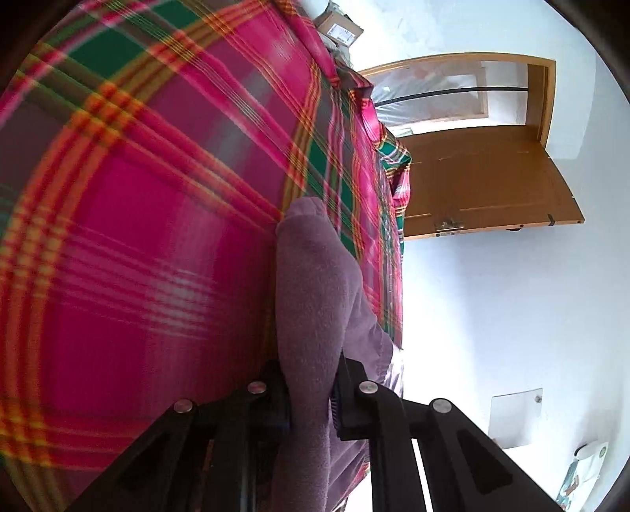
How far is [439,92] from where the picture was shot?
1209mm

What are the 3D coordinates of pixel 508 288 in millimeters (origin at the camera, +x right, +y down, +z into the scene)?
(1263, 75, 1177)

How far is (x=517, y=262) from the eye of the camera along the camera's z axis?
3.812ft

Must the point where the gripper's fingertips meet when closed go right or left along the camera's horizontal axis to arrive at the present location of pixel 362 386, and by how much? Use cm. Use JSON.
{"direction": "right", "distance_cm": 1.9}

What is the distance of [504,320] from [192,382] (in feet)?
5.487

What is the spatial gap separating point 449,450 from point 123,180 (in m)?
0.149

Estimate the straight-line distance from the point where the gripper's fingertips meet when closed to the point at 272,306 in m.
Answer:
0.038

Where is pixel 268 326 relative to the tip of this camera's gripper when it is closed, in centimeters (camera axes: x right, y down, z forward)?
(-2.7, -0.3, 1.8)

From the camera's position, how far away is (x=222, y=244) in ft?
0.399

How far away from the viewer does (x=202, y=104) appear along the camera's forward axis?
0.105m

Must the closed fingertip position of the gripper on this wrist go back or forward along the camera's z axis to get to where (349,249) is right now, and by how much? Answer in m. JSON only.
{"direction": "forward", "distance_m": 0.147}

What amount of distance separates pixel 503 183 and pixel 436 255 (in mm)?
720

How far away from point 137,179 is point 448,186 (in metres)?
1.683

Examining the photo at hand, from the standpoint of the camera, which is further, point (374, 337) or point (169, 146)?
point (374, 337)

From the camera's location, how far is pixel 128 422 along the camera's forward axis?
63 millimetres

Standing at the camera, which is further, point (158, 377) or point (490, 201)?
point (490, 201)

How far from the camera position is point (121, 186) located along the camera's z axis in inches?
2.80

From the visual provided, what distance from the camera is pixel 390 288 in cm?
48.0

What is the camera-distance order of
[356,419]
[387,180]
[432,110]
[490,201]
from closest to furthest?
[356,419], [387,180], [490,201], [432,110]

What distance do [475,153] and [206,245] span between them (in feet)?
6.412

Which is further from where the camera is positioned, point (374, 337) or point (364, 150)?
point (364, 150)

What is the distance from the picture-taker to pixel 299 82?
0.210 m

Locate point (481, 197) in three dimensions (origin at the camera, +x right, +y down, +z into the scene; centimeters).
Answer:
(106.1, -49.5, 118.3)

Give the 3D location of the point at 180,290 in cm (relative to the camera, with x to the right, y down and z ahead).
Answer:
(-5.9, 0.6, 9.8)

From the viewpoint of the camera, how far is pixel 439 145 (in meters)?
1.496

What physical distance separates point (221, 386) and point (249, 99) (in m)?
0.193

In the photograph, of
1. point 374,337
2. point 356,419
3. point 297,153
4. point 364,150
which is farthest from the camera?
point 364,150
